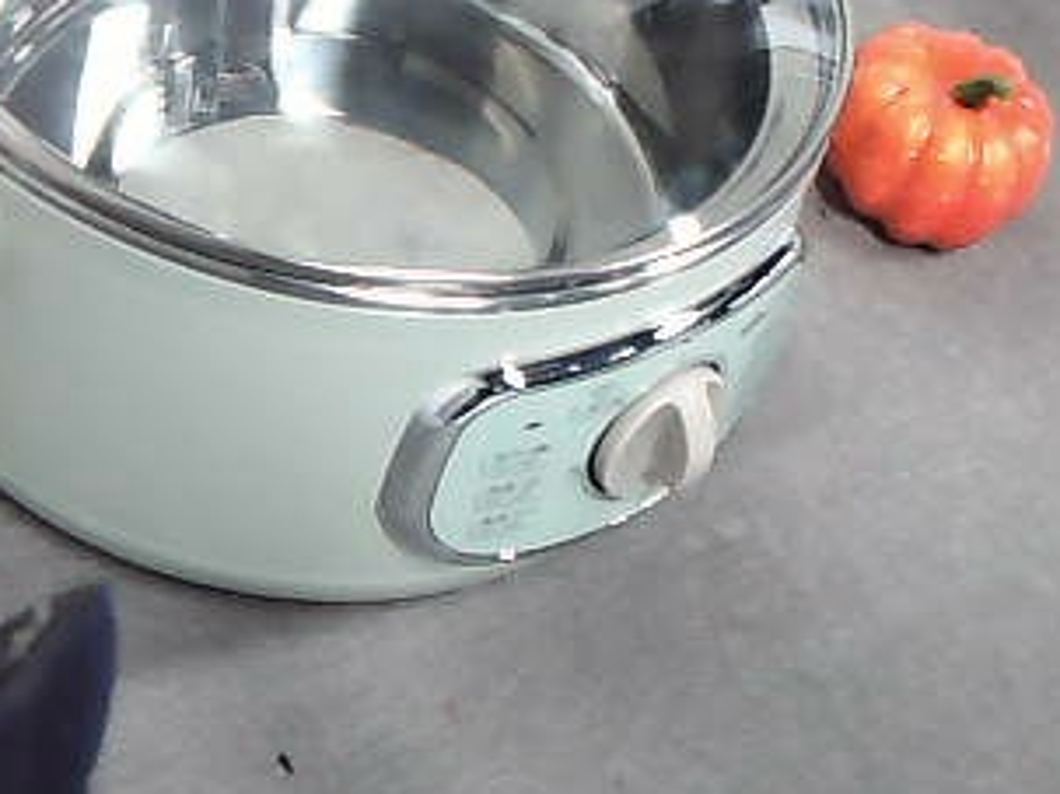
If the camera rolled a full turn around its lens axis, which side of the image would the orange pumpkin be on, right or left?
right
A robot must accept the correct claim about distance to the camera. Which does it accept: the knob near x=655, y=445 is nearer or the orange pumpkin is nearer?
the knob is nearer
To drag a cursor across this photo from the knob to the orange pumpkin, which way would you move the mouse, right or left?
right
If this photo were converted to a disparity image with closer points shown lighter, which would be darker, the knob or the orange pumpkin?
the orange pumpkin
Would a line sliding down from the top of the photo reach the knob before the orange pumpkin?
no
